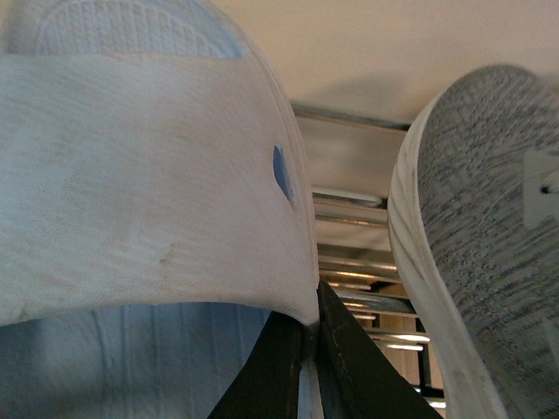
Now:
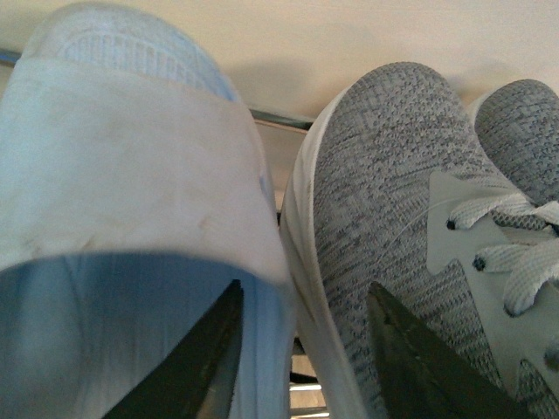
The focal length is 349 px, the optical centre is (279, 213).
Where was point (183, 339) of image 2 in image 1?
on the gripper
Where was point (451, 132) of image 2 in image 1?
[543, 119]
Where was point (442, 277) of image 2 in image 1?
[538, 230]
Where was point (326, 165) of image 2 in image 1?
[428, 154]
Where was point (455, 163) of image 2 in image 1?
[548, 143]
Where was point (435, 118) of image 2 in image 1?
[527, 109]
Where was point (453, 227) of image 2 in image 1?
[547, 191]
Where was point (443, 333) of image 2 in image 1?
[540, 275]
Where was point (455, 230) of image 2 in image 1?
[548, 194]
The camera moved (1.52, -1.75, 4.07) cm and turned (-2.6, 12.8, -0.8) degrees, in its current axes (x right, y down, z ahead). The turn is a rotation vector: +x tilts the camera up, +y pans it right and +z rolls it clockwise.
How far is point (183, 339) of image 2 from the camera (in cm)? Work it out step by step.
Same point in image 1: it moves with the camera, so can't triangulate
Depth ~ 7.3 cm
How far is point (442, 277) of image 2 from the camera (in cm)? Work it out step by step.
Same point in image 1: (538, 230)
Lens distortion: small
With the camera's turn undone = (538, 230) rotated by (2.6, -12.8, 0.8) degrees = (432, 216)
Parallax in y = 216 - 277 = -61 px
Pixels from centre = 216 - 213 = 3 px
Depth = (focal length * move down - pixels from centre * move ahead) / parallax = (349 * (-1.75) - 3 * 4.07) / (-61) = (-610.75 - 12.21) / (-61) = -622.96 / (-61) = 10.2 cm
